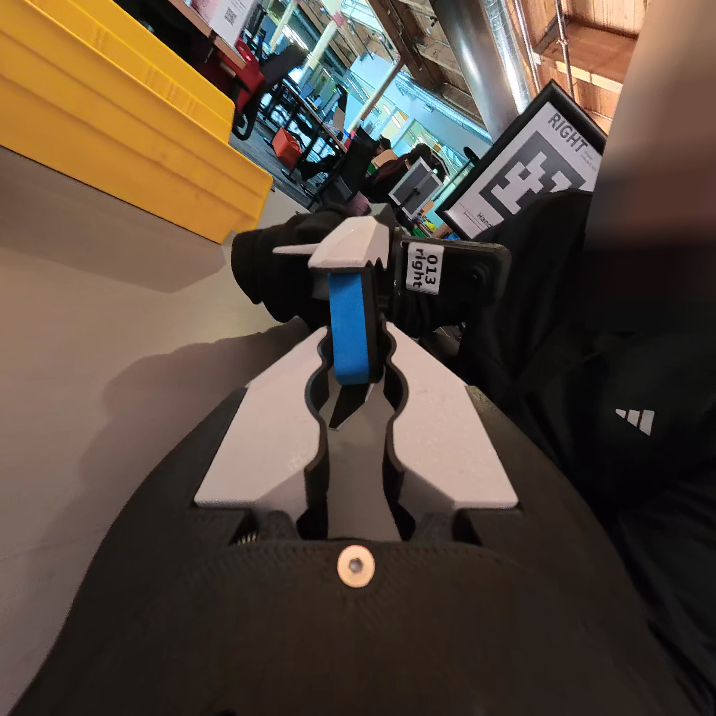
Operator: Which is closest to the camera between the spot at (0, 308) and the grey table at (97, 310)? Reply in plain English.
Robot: The spot at (0, 308), I think.
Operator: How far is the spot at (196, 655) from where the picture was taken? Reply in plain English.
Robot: Approximately 4.0 centimeters.
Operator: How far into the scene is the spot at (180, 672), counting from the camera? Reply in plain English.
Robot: Looks like 3.9 centimeters.
